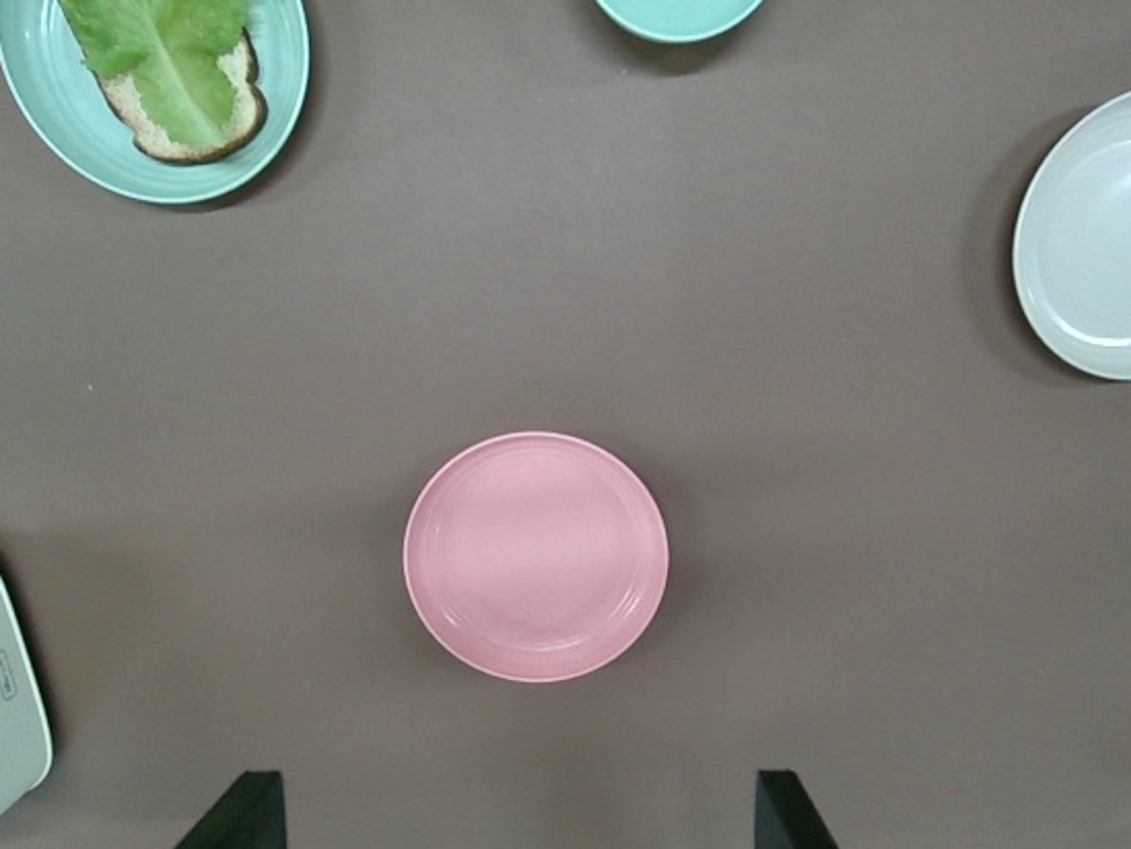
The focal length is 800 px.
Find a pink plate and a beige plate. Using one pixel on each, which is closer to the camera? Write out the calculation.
Pink plate: pixel (536, 557), depth ≈ 62.1 cm
Beige plate: pixel (1127, 231), depth ≈ 55.7 cm
Comparison: 55.7 < 62.1
Closer to the camera: beige plate
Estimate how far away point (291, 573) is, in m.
0.626
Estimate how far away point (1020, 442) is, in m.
0.603
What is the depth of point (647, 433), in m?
0.601
